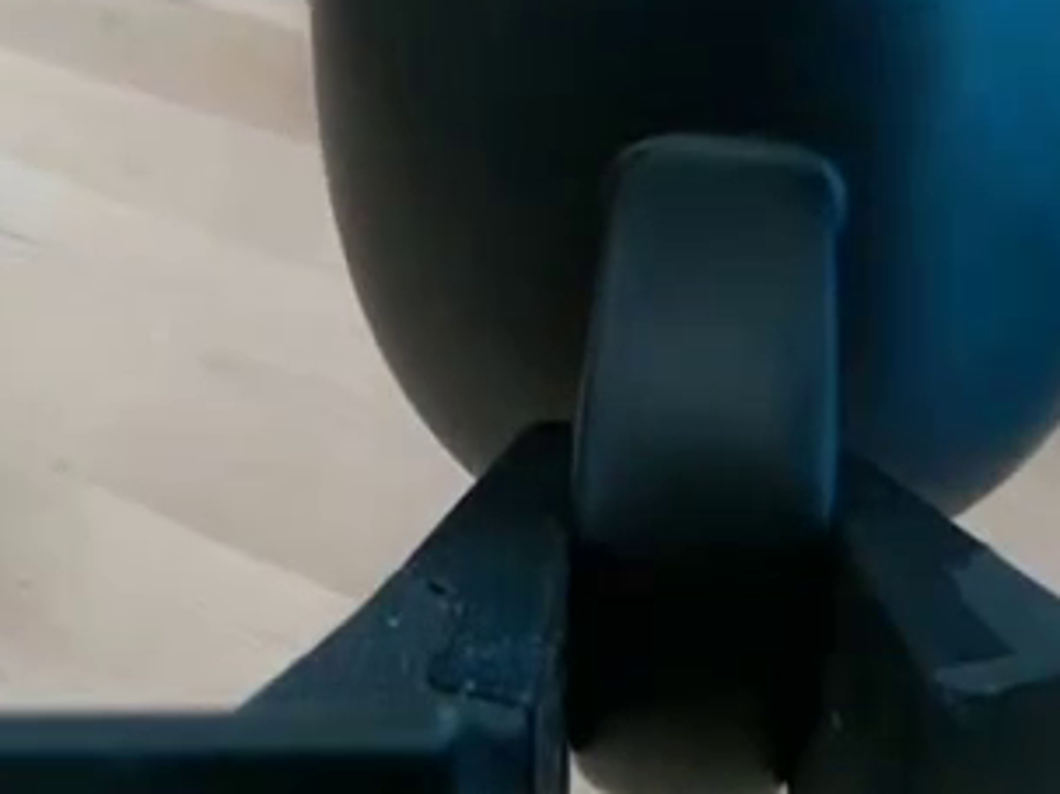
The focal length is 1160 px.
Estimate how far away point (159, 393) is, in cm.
37.5
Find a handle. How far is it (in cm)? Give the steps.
Location: (708, 383)
Edges: (574, 466), (833, 481)
Size in pixels = √((833 − 574)² + (481 − 466)²) = 259 px
True size ≈ 1.9 cm
Depth = focal length × true size / size in pixels = 1160 × 1.9 / 259 = 8.5 cm
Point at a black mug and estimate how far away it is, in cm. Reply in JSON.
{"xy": [834, 85], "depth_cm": 9.6}
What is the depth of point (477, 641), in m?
0.065
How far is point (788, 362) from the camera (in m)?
0.090
